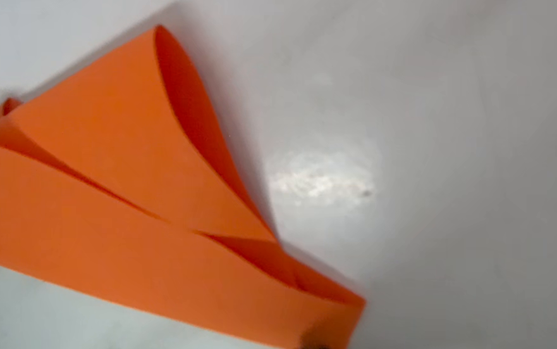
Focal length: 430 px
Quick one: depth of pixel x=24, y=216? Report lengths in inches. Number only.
5.0
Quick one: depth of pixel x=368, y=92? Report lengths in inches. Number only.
2.6
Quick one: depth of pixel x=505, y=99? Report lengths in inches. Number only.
2.3
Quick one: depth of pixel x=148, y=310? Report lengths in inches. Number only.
4.8
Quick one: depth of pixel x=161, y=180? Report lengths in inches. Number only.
3.6
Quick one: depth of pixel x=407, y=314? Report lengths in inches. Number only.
3.2
